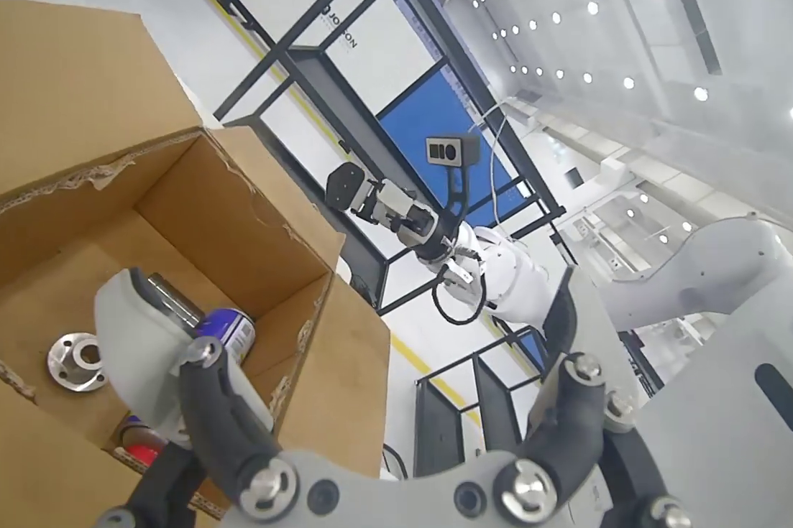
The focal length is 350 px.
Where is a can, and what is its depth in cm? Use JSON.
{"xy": [228, 324], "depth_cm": 38.5}
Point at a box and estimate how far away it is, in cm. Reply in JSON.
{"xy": [90, 169], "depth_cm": 24.7}
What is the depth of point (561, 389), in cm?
7.9
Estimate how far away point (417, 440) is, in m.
1.669
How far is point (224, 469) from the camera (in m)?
0.065
